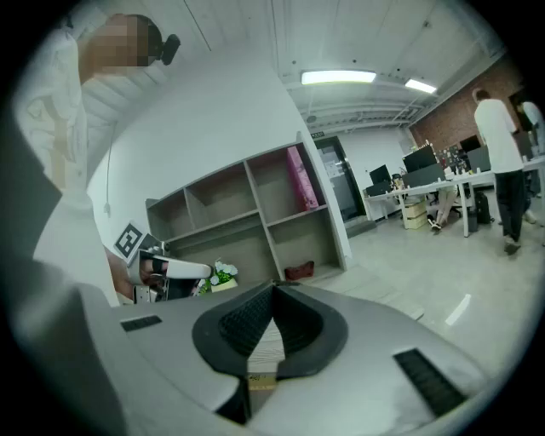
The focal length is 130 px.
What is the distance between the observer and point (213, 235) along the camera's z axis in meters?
0.629

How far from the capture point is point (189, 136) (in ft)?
2.183

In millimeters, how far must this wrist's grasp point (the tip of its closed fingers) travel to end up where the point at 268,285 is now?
10

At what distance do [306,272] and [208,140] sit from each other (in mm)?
886

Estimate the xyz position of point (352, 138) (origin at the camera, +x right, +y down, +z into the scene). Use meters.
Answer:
(2.403, -2.330, 3.161)

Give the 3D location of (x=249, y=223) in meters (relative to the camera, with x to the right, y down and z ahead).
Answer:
(-0.118, 0.039, 0.618)

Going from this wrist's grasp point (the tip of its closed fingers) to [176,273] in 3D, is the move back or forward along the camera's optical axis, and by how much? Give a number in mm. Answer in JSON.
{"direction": "forward", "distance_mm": 57}

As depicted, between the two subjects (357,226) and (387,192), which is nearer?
(387,192)

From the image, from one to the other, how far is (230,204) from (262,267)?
362 millimetres

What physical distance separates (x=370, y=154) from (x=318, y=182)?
413.2 cm

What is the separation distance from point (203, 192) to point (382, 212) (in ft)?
13.832

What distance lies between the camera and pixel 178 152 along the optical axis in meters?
0.671

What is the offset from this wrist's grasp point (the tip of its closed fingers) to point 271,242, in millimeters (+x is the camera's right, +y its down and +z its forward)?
(-1, 50, 379)

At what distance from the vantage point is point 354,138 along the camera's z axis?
10.345 ft

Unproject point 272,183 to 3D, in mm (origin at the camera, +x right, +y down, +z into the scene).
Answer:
(-6, -157, 615)

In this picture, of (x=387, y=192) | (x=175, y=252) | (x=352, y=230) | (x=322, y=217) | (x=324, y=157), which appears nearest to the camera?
(x=322, y=217)

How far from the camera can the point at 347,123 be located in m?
2.906

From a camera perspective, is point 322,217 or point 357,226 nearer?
point 322,217

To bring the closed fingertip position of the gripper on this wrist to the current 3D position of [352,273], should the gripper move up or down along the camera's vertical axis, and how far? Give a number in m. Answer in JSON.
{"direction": "down", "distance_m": 0.174}

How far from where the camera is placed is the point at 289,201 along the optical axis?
0.608 meters

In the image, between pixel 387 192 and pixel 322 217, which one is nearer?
pixel 322 217

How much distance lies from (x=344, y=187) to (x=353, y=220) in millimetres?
922

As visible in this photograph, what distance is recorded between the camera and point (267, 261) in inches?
24.47

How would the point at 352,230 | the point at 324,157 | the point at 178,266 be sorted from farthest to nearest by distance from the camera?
the point at 324,157
the point at 352,230
the point at 178,266

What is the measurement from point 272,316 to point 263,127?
2.578ft

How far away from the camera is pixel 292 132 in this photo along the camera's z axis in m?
0.614

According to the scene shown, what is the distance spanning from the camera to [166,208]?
628 millimetres
